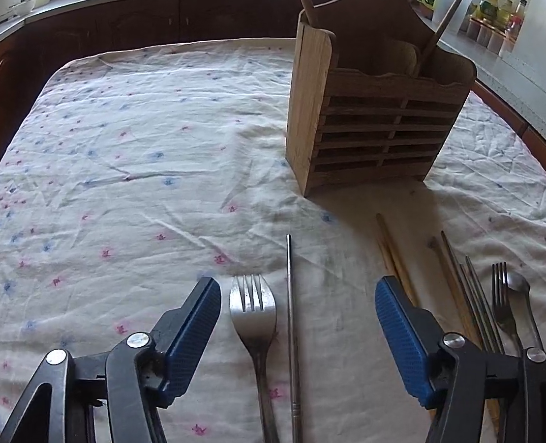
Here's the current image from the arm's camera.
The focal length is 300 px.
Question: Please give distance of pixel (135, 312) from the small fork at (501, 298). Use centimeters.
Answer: distance from pixel (135, 312) to the small fork at (501, 298) is roughly 28.5 centimeters

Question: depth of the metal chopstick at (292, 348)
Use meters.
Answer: The metal chopstick at (292, 348) sits 0.175 meters from the camera.

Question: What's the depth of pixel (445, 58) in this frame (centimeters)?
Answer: In camera coordinates, pixel (445, 58) has a depth of 21.6 centimeters.

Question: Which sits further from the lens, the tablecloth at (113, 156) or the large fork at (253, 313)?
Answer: Between the large fork at (253, 313) and the tablecloth at (113, 156), the one lying at greater depth is the tablecloth.

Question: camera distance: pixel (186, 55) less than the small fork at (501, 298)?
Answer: no

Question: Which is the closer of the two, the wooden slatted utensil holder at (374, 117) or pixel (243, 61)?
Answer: When the wooden slatted utensil holder at (374, 117) and pixel (243, 61) are compared by distance to the camera, the closer is the wooden slatted utensil holder at (374, 117).

